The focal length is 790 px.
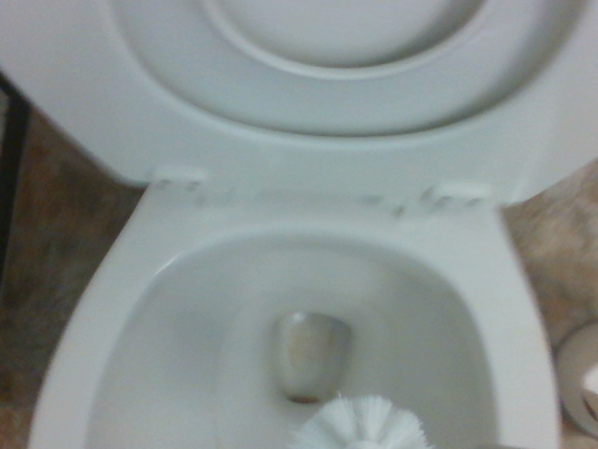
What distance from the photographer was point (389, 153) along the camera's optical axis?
0.476m

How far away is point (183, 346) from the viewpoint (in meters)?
0.687

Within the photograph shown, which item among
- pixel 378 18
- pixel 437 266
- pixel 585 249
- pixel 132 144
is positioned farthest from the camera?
pixel 585 249

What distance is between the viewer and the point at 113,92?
44.6 cm

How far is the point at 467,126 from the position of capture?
439 millimetres

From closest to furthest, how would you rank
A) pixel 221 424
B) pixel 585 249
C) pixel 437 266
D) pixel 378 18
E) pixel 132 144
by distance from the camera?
1. pixel 378 18
2. pixel 132 144
3. pixel 437 266
4. pixel 221 424
5. pixel 585 249

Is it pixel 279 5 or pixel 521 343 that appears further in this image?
pixel 521 343

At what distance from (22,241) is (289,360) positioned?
394 mm

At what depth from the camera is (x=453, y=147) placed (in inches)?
18.13

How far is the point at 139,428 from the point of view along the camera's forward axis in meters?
0.638

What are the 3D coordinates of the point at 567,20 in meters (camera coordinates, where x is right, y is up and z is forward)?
(0.122, 0.093, 0.370)

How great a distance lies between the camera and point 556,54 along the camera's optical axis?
0.381 meters

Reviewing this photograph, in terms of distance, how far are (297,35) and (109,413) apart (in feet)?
1.061

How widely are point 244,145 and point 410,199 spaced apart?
124mm

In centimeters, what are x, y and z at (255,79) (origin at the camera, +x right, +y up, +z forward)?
(-2.3, 7.9, 43.4)

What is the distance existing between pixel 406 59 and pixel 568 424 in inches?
23.99

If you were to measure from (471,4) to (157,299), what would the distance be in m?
0.330

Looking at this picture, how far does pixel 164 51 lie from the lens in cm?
42.3

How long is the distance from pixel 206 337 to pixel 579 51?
1.423ft

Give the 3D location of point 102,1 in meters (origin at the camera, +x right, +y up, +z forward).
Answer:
(-0.094, 0.106, 0.385)

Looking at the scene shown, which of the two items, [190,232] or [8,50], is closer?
[8,50]

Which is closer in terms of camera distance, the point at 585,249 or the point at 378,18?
the point at 378,18

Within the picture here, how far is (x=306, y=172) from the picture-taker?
0.506 m
